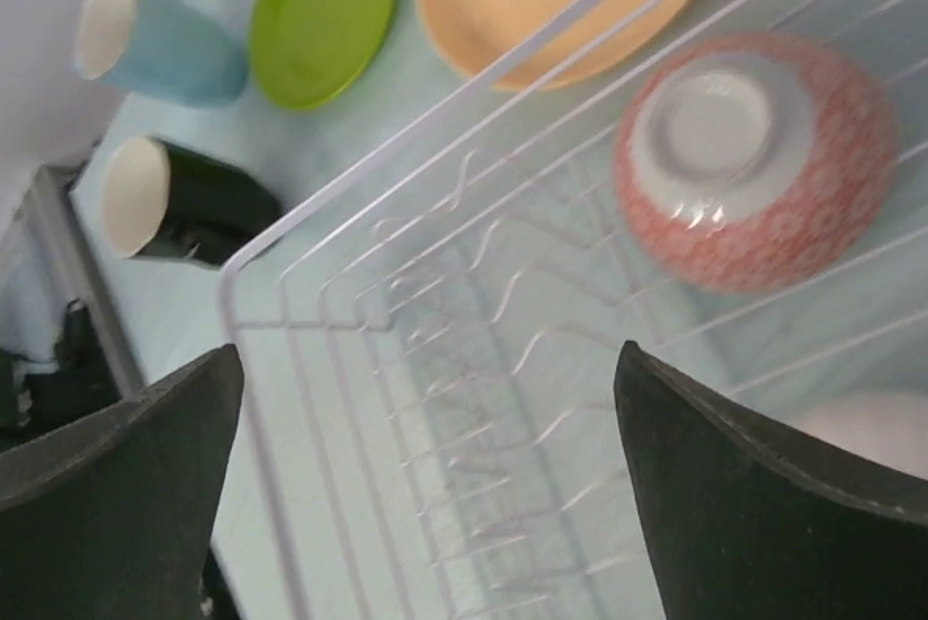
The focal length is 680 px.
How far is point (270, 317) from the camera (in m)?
0.523
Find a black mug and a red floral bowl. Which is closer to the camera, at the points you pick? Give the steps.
Black mug: pixel (185, 207), depth ≈ 43.8 cm
Red floral bowl: pixel (753, 168), depth ≈ 25.3 cm
Compare the depths: 25.3 < 43.8
Closer to the camera: red floral bowl
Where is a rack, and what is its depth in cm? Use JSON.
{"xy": [435, 305], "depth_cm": 43.1}
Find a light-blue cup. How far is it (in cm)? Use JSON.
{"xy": [152, 49], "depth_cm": 49.6}
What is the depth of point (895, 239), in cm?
29.0
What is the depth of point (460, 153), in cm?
43.3
